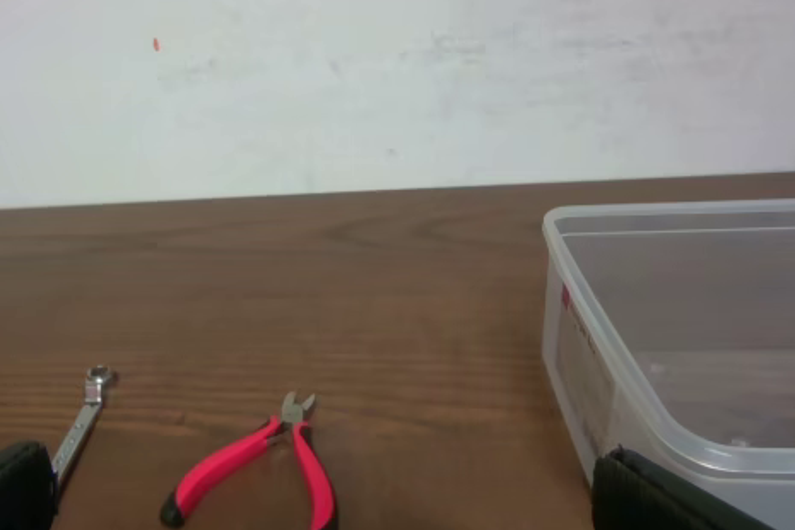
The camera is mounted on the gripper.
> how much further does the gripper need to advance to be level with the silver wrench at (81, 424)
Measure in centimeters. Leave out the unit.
18.7
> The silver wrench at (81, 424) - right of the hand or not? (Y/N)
N
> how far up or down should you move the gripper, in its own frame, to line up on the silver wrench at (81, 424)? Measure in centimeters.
15.1 down
